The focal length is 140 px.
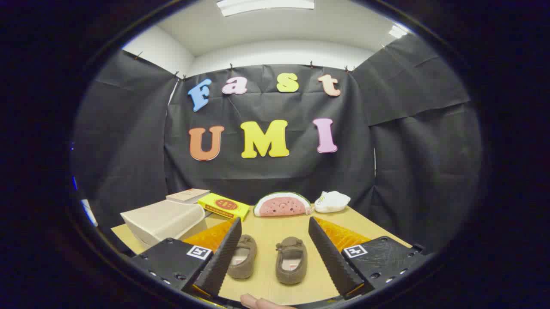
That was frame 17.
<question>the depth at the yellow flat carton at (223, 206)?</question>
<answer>656 mm</answer>
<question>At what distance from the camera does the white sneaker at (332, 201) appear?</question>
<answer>657 mm</answer>
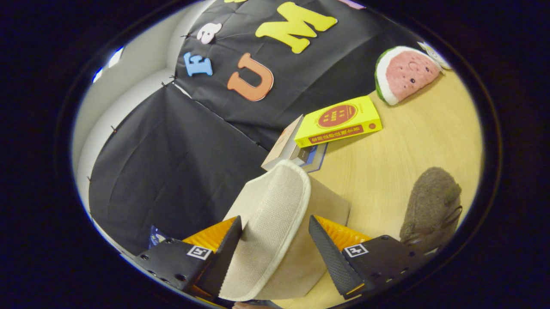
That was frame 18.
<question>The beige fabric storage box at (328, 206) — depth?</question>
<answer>174 mm</answer>
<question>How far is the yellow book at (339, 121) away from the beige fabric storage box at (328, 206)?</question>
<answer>292 mm</answer>
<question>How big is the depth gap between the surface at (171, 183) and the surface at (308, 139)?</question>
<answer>392 mm</answer>
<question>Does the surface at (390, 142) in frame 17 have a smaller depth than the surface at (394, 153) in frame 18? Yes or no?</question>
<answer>no</answer>
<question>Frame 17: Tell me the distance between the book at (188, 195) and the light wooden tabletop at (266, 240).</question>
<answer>561 mm</answer>
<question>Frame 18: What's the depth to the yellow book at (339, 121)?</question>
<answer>361 mm</answer>
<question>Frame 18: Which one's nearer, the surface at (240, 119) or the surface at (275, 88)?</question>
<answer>the surface at (275, 88)</answer>
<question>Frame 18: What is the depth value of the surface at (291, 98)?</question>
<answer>714 mm</answer>
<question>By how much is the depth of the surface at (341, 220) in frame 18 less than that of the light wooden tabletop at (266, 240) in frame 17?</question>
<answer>269 mm</answer>
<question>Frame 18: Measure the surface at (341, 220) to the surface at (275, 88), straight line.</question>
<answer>786 mm</answer>
